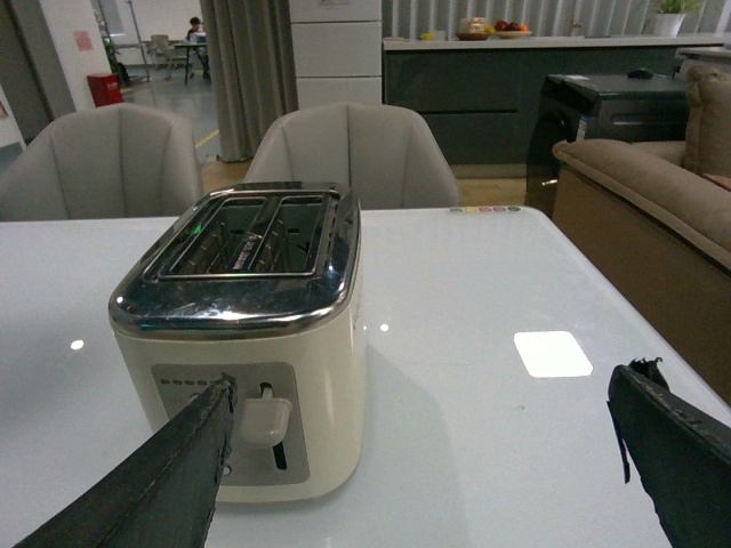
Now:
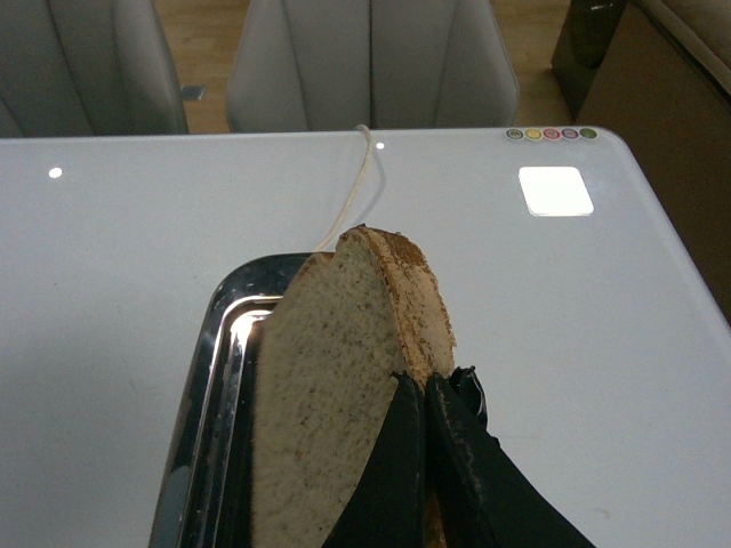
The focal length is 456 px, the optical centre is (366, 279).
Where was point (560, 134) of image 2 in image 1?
[491, 209]
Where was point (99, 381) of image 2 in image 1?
[104, 342]
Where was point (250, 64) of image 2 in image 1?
[258, 174]
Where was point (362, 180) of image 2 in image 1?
hidden
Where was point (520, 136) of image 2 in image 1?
[460, 211]
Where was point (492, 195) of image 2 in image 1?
[437, 240]
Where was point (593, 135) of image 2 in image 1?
[517, 209]
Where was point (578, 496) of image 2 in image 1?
[501, 403]
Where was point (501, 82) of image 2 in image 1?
[446, 183]
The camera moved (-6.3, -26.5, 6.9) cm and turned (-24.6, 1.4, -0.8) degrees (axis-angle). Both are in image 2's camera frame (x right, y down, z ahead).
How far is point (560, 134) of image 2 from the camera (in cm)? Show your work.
Same point in image 1: (491, 209)
Lens distortion: small
Corrected for the turn = (491, 209) rotated by (24.6, -1.4, 0.8) degrees = (503, -17)
Parallax in y = -17 − 134 = -151 px
Pixels from centre = -17 − 279 = -296 px
Depth = (focal length × move down − pixels from centre × move ahead) / parallax = (456 × (-26.5) − (-296) × 6.9) / (-151) = (-12084 − (-2042.4)) / (-151) = -10041.6 / (-151) = 66.5 cm
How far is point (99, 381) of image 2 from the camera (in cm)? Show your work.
Same point in image 1: (104, 342)
Lens distortion: small
Corrected for the turn = (104, 342) rotated by (24.6, -1.4, 0.8) degrees = (79, 137)
Parallax in y = 137 − 381 = -244 px
Pixels from centre = 137 − 279 = -142 px
Depth = (focal length × move down − pixels from centre × move ahead) / parallax = (456 × (-26.5) − (-142) × 6.9) / (-244) = (-12084 − (-979.8)) / (-244) = -11104.2 / (-244) = 45.5 cm
